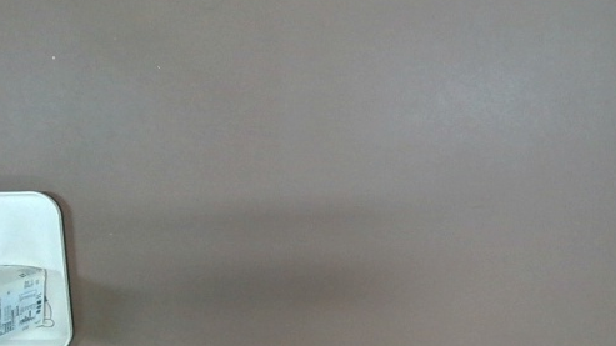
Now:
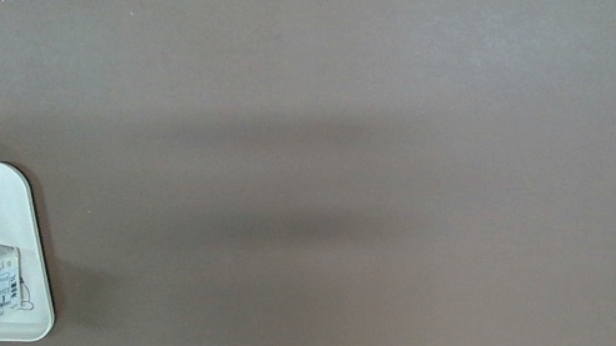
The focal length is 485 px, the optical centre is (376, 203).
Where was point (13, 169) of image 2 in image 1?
[48, 198]
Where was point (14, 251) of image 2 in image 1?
[42, 271]
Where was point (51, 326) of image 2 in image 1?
[69, 341]
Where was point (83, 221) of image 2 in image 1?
[105, 243]
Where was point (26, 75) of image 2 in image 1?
[67, 119]
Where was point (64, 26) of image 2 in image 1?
[102, 79]
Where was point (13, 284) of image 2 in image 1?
[38, 301]
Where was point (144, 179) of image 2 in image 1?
[162, 205]
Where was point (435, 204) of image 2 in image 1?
[411, 221]
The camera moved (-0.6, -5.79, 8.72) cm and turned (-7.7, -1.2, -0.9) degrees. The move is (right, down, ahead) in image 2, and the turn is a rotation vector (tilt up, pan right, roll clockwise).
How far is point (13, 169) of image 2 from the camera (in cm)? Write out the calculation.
Match in image 1: (48, 198)
Lens distortion: small
Without the rotation = (48, 198) rotated by (7.7, 1.2, 0.9) degrees = (60, 128)
Parallax in x = 60 - 13 = 47 px
Pixels from centre = 60 - 376 = -316 px
Depth = (focal length · move right - pixels from centre · move ahead) / parallax = (485 · (-0.6) - (-316) · 8.72) / 47 = (-291 - (-2755.52)) / 47 = 2464.52 / 47 = 52.4 cm
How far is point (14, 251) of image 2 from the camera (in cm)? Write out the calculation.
Match in image 1: (42, 271)
Lens distortion: small
Without the rotation = (42, 271) rotated by (7.7, 1.2, 0.9) degrees = (59, 200)
Parallax in y = 200 - 251 = -51 px
Pixels from centre = 200 - 203 = -3 px
Depth = (focal length · move down - pixels from centre · move ahead) / parallax = (485 · (-5.79) - (-3) · 8.72) / (-51) = (-2808.15 - (-26.16)) / (-51) = -2781.99 / (-51) = 54.5 cm
